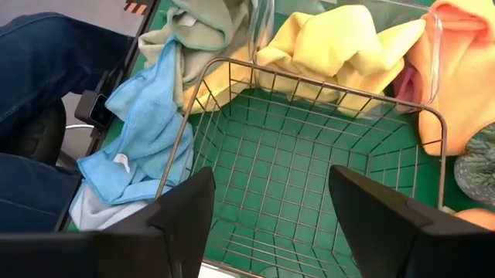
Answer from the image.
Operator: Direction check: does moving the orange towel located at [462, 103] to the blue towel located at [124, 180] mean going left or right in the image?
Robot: left
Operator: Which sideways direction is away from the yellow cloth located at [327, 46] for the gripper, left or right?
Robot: left
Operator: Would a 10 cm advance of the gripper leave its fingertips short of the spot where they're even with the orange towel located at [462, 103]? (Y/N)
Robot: Y
